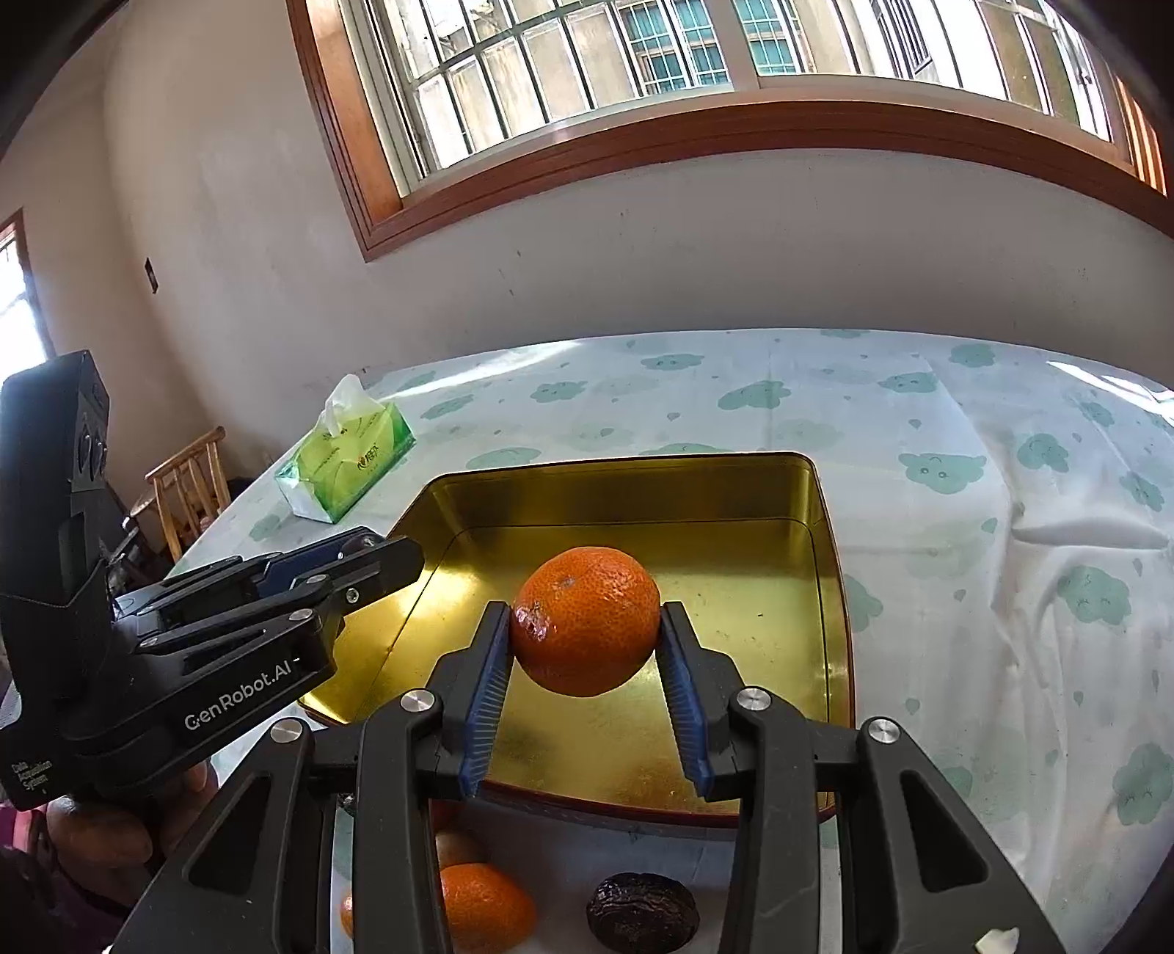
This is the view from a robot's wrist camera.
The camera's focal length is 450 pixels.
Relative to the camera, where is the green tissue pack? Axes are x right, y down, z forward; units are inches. [-8.6, -2.5, 15.8]
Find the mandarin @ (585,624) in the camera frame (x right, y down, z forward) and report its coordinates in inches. [0.0, 1.1, 3.9]
